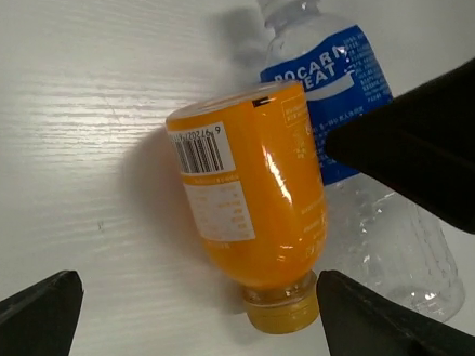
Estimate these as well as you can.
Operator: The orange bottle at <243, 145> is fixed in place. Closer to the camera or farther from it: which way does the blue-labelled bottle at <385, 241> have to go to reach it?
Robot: Closer
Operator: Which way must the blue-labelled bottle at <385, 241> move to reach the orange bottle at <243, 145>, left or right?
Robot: Left
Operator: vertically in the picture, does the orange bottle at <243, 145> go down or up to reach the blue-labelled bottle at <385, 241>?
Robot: Down
